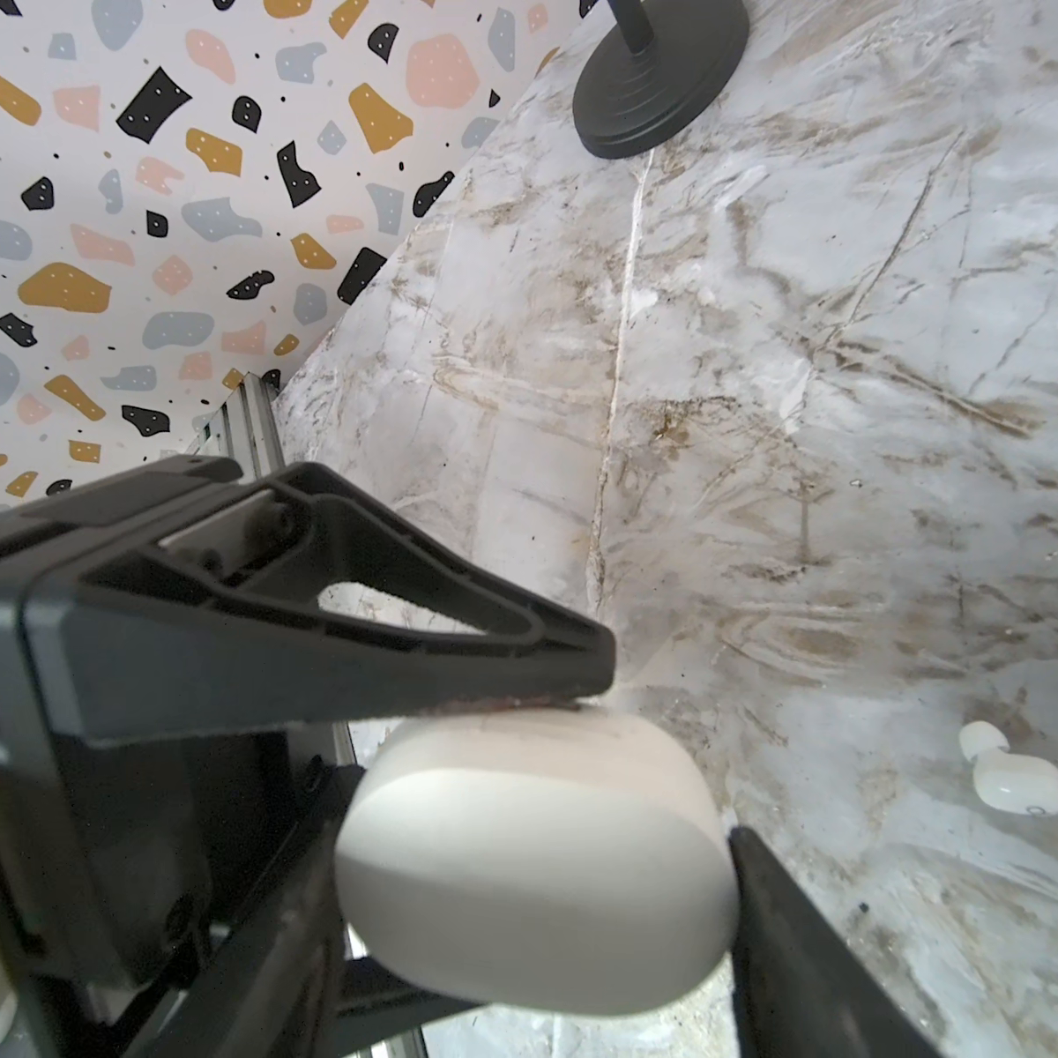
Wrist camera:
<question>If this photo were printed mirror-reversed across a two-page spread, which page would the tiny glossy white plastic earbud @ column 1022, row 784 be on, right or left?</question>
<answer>left</answer>
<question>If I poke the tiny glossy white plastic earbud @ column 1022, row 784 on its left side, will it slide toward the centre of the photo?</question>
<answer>no</answer>
